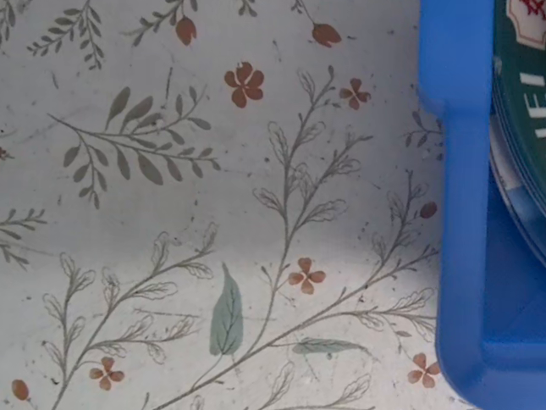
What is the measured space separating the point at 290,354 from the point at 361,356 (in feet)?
0.10

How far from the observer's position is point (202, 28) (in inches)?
10.97

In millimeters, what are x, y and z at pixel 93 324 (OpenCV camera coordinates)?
(-68, 48, 268)

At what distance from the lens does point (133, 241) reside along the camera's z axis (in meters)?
0.27

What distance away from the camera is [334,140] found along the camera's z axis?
0.26m

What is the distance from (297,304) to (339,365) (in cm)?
3.0

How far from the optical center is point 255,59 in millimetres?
271

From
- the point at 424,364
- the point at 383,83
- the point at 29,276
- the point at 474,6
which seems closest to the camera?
the point at 474,6

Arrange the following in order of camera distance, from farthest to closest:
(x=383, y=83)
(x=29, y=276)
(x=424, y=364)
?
(x=29, y=276), (x=383, y=83), (x=424, y=364)

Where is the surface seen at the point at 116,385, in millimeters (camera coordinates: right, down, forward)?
(-60, 71, 262)

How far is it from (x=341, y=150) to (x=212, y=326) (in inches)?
3.44

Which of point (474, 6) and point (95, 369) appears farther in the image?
point (95, 369)

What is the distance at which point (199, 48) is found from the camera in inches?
10.93

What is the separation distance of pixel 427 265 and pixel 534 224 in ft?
0.17

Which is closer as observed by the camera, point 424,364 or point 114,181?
point 424,364

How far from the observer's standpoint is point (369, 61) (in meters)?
0.26

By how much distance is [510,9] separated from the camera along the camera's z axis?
0.20 m

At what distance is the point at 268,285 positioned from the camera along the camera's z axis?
0.25 m

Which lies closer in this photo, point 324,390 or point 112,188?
point 324,390

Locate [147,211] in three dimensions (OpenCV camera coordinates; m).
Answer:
(-0.047, 0.005, 0.271)

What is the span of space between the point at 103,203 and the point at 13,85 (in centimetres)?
5.6

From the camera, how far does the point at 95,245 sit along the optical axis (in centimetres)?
27.4
